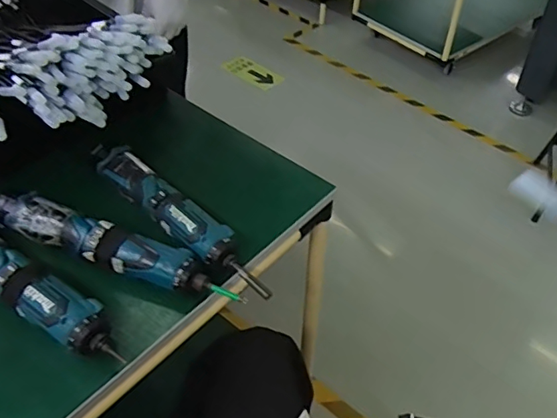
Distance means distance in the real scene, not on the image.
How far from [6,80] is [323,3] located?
2.17 m

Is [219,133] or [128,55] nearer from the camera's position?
[128,55]

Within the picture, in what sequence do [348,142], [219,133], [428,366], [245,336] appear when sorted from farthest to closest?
1. [428,366]
2. [348,142]
3. [219,133]
4. [245,336]

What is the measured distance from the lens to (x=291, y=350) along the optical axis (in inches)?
28.29

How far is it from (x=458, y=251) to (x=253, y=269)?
73.74 inches

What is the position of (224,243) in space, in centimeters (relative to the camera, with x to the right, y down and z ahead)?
(-5.7, 3.7, 57.9)

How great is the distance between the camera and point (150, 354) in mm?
548

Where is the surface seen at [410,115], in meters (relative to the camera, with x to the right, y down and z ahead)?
(0.554, -0.390, 2.058)

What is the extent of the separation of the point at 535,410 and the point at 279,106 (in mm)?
1750

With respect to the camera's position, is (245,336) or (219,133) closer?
(245,336)

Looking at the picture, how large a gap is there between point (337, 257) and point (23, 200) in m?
1.90

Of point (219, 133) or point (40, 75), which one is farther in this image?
point (219, 133)

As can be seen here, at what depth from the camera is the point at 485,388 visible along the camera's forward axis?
233.7 centimetres

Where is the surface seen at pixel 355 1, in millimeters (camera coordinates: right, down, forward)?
(352, -949, 2254)

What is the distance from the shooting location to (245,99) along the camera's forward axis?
6.581ft

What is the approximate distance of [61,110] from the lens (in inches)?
21.28

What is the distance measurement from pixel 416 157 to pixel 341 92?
1.435 ft

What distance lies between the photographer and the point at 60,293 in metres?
0.54

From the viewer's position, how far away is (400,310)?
8.156ft

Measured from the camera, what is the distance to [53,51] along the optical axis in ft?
1.75

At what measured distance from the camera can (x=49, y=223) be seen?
59.8 centimetres

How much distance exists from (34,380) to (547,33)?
2.08 m

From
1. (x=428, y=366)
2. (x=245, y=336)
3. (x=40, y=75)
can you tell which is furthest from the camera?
(x=428, y=366)
